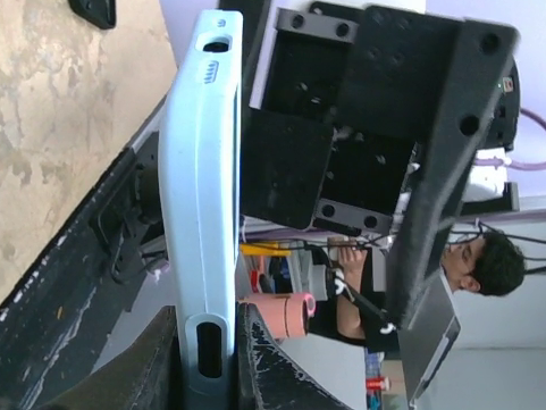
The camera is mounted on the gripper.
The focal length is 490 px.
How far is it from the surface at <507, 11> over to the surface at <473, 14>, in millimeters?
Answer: about 41 millimeters
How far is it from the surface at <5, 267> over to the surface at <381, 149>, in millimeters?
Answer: about 276 millimeters
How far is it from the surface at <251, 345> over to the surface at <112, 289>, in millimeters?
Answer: about 399 millimeters
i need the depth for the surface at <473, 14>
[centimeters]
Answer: about 65.8 centimeters
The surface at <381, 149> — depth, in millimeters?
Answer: about 229 millimeters
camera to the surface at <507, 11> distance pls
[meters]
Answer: about 0.653 meters
